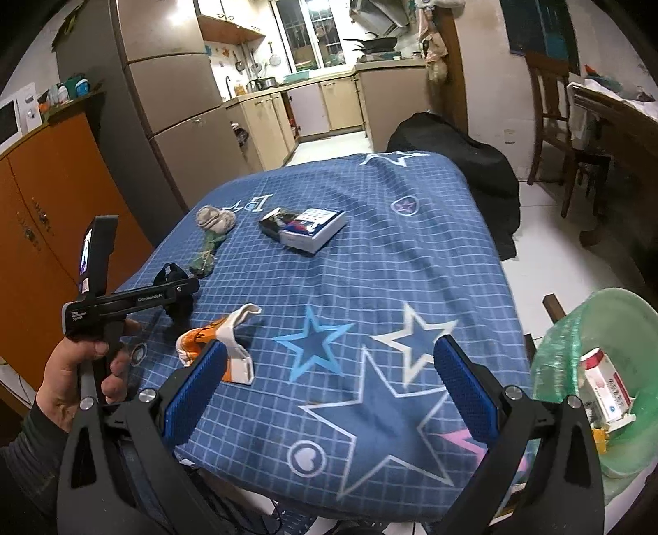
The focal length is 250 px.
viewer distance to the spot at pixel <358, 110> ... 2532 mm
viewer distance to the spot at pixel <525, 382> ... 129 mm
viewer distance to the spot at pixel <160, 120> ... 657 mm
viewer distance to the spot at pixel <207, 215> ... 347 mm
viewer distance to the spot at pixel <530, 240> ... 886 mm
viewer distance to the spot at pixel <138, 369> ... 212 mm
